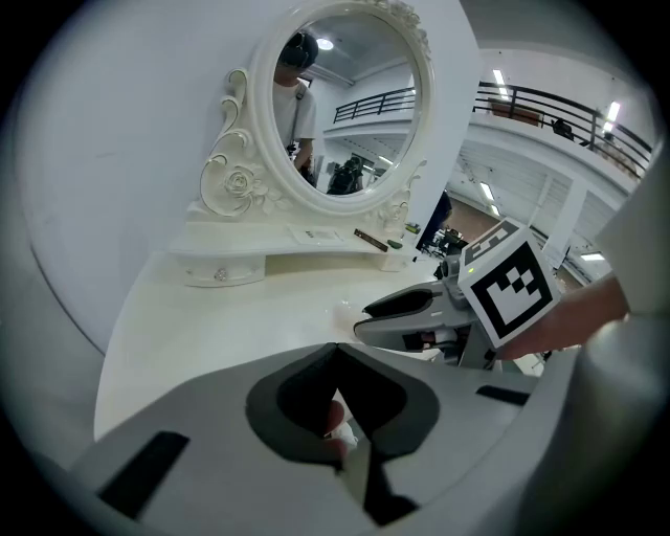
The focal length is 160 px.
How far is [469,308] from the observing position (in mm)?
99

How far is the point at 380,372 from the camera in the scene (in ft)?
0.222

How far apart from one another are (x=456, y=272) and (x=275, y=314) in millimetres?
284

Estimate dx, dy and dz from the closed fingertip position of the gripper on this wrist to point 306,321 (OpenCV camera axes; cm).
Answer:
(-6.2, 4.9, 17.5)

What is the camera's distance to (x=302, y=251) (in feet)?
1.085

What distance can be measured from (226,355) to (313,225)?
1.198 feet

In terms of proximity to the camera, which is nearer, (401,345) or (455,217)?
(401,345)

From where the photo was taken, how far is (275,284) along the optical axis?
0.341 m

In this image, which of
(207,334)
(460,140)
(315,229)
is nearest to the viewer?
(207,334)

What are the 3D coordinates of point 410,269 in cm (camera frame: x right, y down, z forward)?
(32.8, 1.0, 64.3)

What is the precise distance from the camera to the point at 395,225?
594mm

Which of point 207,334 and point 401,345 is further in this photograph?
point 207,334

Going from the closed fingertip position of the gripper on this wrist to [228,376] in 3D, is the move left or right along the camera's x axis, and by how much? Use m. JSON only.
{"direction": "left", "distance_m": 0.058}

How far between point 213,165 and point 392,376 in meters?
0.405

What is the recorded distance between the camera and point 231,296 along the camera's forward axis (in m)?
0.273

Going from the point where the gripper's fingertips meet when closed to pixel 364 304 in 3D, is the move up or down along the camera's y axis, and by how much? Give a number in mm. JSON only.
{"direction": "down", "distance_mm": 36}

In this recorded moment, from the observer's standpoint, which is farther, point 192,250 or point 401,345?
point 192,250

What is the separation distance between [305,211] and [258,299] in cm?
24.9

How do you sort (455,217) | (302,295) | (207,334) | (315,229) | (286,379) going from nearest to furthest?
(286,379) → (207,334) → (302,295) → (315,229) → (455,217)

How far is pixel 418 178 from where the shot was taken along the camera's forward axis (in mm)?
496

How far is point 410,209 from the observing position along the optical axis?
60.4cm

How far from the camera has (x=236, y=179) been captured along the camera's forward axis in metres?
0.267

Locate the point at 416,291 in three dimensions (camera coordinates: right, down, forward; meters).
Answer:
(0.100, 0.030, 0.181)

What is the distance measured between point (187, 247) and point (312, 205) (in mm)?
292

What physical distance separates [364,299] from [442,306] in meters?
0.268

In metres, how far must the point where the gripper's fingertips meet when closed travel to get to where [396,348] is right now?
0.067

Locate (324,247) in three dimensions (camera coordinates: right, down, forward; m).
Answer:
(-0.025, -0.046, 0.360)
